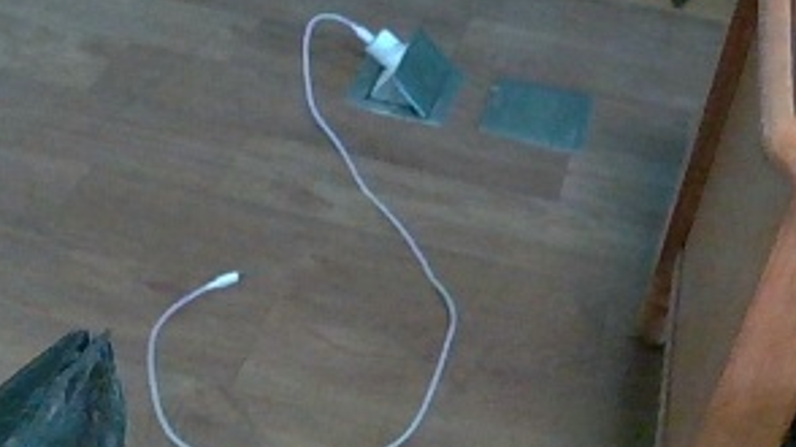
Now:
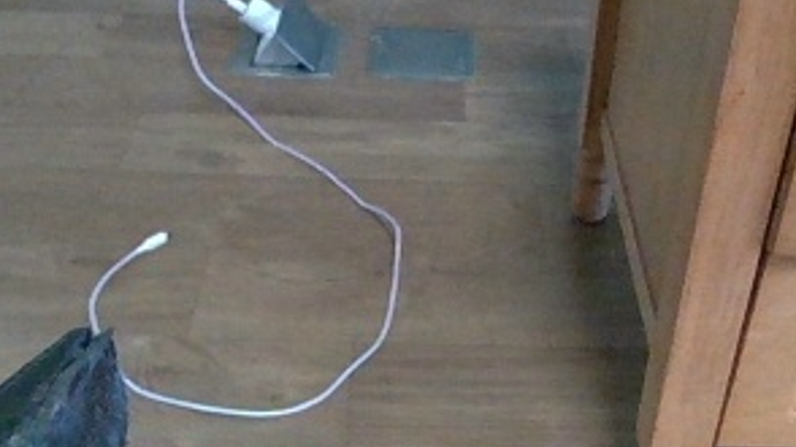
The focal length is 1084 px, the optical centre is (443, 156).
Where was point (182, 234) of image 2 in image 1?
[254, 275]
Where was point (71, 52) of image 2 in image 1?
[203, 52]
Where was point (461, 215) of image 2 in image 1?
[526, 310]
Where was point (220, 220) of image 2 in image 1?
[293, 267]
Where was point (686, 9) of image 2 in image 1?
[727, 256]
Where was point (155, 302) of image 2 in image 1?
[212, 344]
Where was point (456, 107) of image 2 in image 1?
[553, 183]
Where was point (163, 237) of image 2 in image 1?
[236, 275]
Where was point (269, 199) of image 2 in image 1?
[346, 252]
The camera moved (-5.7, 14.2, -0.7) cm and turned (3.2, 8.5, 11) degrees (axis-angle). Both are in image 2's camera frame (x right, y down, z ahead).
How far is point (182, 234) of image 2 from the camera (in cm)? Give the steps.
In image 1: (254, 275)
Lens distortion: small
With the camera's turn undone = (254, 275) rotated by (-3.2, -8.5, -11) degrees = (115, 393)
Disparity in y = 393 - 234 = 159 px
Pixels from centre = 393 - 156 = 237 px
Depth = (focal length * move down - pixels from centre * move ahead) / disparity = (1084 * 14.2 - 237 * (-0.7)) / 159 = (15392.8 - (-165.9)) / 159 = 15558.7 / 159 = 97.9 cm
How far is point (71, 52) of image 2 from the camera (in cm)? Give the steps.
In image 1: (203, 52)
Lens distortion: small
With the camera's turn undone = (203, 52) rotated by (-3.2, -8.5, -11) degrees = (19, 175)
Disparity in y = 175 - 52 = 123 px
Pixels from centre = 175 - 156 = 19 px
Depth = (focal length * move down - pixels from centre * move ahead) / disparity = (1084 * 14.2 - 19 * (-0.7)) / 123 = (15392.8 - (-13.3)) / 123 = 15406.1 / 123 = 125.3 cm
